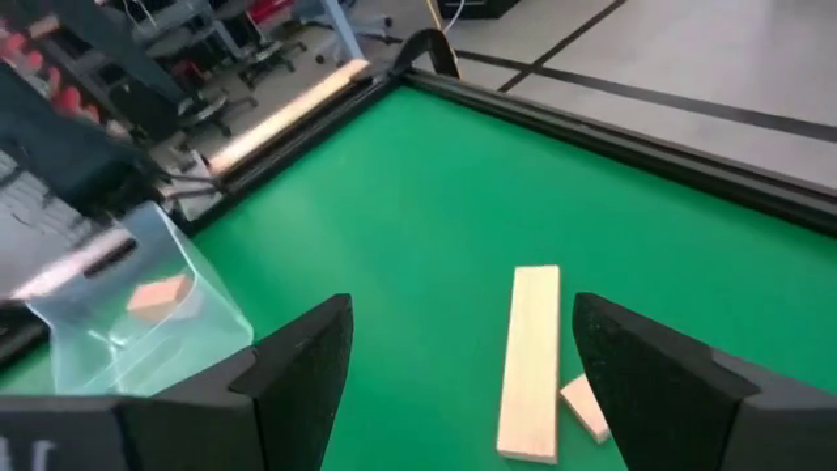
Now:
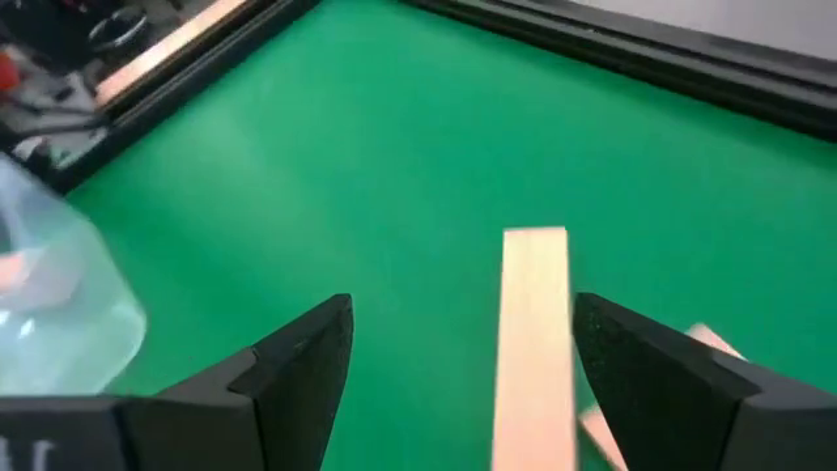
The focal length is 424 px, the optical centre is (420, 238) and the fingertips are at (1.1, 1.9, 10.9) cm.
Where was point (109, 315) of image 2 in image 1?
[227, 326]
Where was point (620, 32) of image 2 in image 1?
[612, 130]
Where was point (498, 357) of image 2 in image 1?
[506, 361]
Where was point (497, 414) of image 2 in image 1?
[502, 408]
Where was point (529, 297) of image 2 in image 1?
[530, 316]
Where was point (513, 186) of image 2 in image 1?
[524, 238]
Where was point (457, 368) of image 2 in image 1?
[476, 367]
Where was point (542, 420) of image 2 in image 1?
[532, 406]
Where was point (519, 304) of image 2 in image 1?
[523, 320]
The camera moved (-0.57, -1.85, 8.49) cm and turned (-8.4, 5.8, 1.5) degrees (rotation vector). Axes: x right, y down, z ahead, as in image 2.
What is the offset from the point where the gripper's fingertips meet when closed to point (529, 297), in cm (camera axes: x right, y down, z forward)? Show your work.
Same point in image 1: (530, 316)
Lens distortion: small
Corrected for the turn = (530, 316) rotated by (8.4, -5.8, -1.5) degrees = (485, 250)
Parallax in y = 250 - 297 = -47 px
Pixels from centre = 250 - 238 = 12 px
Depth = (focal length · move down - pixels from centre · move ahead) / parallax = (424 · (-1.85) - 12 · 8.49) / (-47) = (-784.4 - 101.88) / (-47) = -886.28 / (-47) = 18.9 cm
Right of the camera = (x - centre x) · depth / focal length = (529 - 420) · 18.9 / 424 = 4.9 cm
Down from the camera = (y - centre y) · depth / focal length = (297 - 238) · 18.9 / 424 = 2.6 cm
From the fingertips = (right, down, depth) - fingertips = (4.9, 2.6, 18.9) - (1.1, 1.9, 10.9) = (3.8, 0.7, 8.0) cm
Would the fingertips close on that exact spot? no
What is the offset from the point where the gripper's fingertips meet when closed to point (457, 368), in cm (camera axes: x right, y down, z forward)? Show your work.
Same point in image 1: (476, 367)
Lens distortion: small
Corrected for the turn = (476, 367) rotated by (8.4, -5.8, -1.5) degrees = (434, 300)
Parallax in y = 300 - 368 = -68 px
Pixels from centre = 300 - 238 = 62 px
Depth = (focal length · move down - pixels from centre · move ahead) / parallax = (424 · (-1.85) - 62 · 8.49) / (-68) = (-784.4 - 526.38) / (-68) = -1310.78 / (-68) = 19.3 cm
Right of the camera = (x - centre x) · depth / focal length = (457 - 420) · 19.3 / 424 = 1.7 cm
Down from the camera = (y - centre y) · depth / focal length = (368 - 238) · 19.3 / 424 = 5.9 cm
From the fingertips = (right, down, depth) - fingertips = (1.7, 5.9, 19.3) - (1.1, 1.9, 10.9) = (0.6, 4.0, 8.4) cm
Would the fingertips close on that exact spot? no
